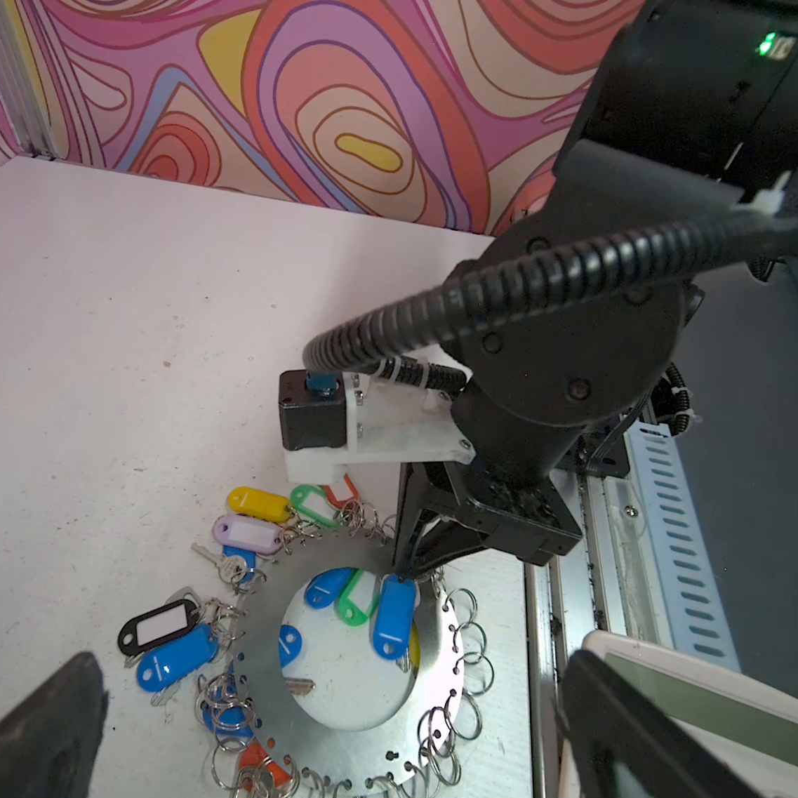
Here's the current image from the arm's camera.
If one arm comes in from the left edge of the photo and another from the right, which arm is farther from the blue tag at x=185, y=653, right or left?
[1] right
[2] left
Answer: [1]
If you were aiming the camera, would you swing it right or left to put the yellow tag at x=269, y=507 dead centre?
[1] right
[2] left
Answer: [2]
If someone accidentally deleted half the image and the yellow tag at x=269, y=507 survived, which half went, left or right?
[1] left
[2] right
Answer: [2]
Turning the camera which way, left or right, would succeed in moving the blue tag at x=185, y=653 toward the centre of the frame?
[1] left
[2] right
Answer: [1]
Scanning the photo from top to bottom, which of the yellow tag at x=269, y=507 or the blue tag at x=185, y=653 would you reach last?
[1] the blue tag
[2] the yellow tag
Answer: [1]
